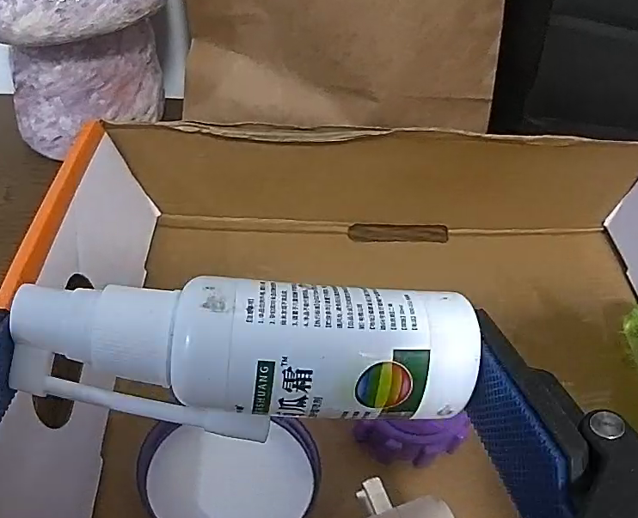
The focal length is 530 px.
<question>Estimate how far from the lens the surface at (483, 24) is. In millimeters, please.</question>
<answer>roughly 285mm</answer>
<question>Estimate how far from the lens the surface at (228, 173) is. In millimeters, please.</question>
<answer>roughly 264mm</answer>
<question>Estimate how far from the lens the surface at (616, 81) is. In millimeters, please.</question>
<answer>roughly 267mm</answer>
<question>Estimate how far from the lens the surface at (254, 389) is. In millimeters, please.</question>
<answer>roughly 96mm</answer>
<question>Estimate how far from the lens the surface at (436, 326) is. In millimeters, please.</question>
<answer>roughly 101mm</answer>
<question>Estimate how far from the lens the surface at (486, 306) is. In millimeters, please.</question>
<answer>roughly 267mm</answer>
